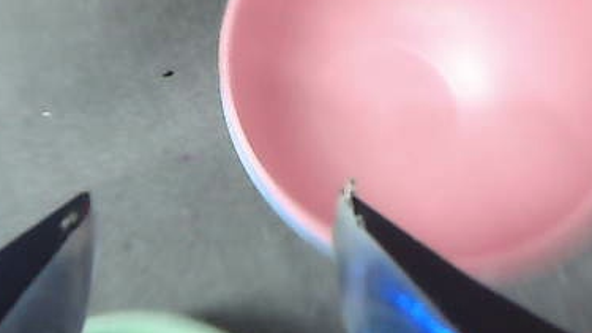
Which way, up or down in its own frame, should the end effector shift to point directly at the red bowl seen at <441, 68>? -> Down
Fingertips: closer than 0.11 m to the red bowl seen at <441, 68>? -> Nope
